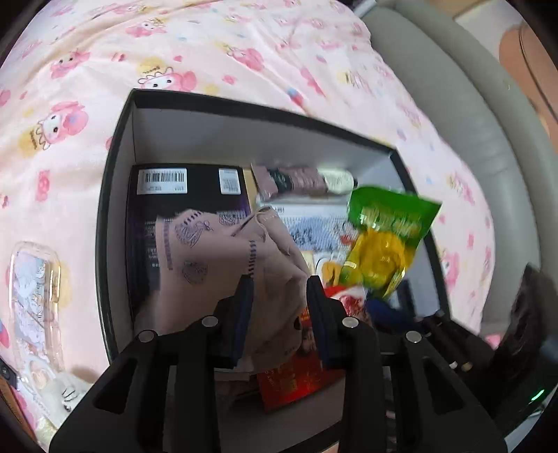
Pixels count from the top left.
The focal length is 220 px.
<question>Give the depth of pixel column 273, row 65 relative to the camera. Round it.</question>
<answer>Approximately 0.30 m.</answer>
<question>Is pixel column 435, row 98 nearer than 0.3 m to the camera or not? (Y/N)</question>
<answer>N.</answer>
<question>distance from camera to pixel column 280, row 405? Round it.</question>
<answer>Approximately 0.12 m.</answer>
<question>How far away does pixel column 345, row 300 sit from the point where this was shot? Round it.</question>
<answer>Approximately 0.19 m.</answer>
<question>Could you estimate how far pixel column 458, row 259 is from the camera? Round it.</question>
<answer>Approximately 0.28 m.</answer>
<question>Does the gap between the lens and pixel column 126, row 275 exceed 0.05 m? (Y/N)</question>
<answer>Y.</answer>
